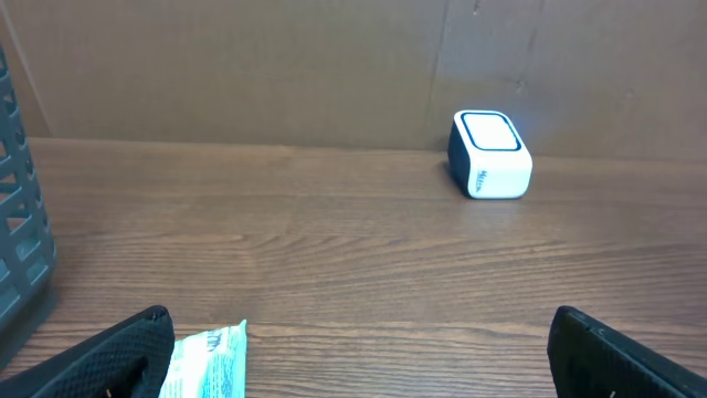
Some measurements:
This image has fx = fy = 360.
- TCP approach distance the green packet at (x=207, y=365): 3.5 inches
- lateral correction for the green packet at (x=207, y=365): left
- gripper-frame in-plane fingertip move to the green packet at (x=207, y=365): 3.7 inches to the left, then 4.9 inches down
